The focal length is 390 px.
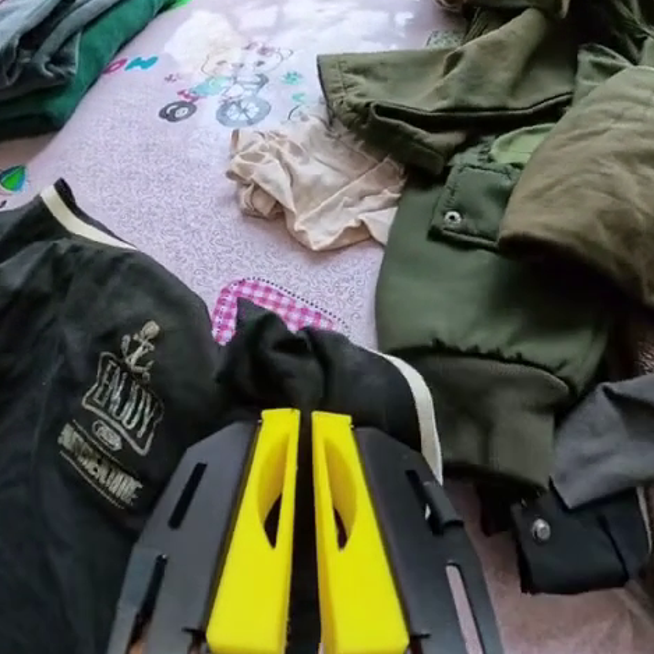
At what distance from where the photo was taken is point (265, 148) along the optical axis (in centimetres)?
39.1

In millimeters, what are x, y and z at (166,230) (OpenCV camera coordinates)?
(-158, -101, 373)

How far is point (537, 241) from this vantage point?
25.0cm

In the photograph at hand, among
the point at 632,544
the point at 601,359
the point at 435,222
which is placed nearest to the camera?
the point at 632,544

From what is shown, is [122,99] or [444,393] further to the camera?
[122,99]

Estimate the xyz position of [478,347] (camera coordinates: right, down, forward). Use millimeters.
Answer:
(102, 11, 254)

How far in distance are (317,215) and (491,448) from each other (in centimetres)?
24.1

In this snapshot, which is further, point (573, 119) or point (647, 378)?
point (573, 119)

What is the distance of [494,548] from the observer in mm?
249

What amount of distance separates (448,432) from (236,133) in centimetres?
37.8

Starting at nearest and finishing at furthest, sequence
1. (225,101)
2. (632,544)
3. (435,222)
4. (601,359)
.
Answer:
(632,544), (601,359), (435,222), (225,101)

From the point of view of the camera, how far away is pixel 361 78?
393mm

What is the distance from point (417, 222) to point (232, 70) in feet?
1.180

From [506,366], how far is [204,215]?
1.001ft

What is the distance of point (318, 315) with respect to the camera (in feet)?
1.083

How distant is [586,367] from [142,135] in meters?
0.521

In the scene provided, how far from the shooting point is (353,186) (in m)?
0.368

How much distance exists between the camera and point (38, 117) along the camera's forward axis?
44.3cm

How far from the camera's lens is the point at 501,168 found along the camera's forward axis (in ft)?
1.096

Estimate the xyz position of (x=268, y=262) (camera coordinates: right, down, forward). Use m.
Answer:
(-0.052, -0.058, 0.351)

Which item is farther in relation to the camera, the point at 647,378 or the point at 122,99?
the point at 122,99

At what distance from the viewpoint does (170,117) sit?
0.447m

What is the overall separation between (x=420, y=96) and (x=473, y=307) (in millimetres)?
240
